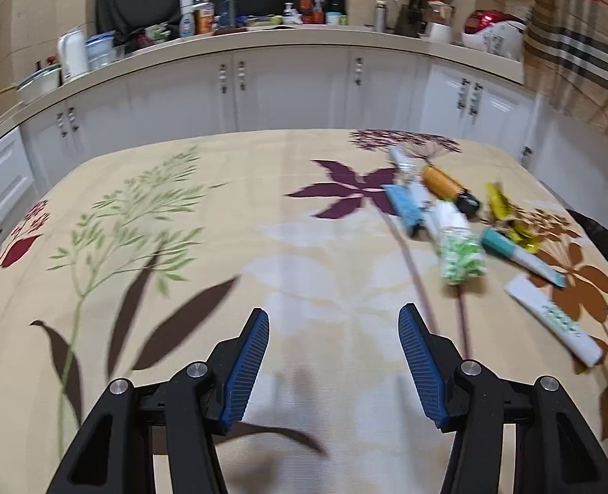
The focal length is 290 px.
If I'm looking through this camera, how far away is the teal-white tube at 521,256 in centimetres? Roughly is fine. 18
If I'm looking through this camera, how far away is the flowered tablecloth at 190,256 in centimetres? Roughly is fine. 20
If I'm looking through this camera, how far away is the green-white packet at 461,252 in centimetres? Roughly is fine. 17
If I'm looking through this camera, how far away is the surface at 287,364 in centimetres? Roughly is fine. 14
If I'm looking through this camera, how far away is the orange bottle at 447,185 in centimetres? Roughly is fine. 24
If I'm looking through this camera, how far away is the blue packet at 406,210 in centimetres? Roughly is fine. 22
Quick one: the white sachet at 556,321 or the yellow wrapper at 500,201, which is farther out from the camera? yellow wrapper
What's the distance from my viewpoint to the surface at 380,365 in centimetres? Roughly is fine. 14
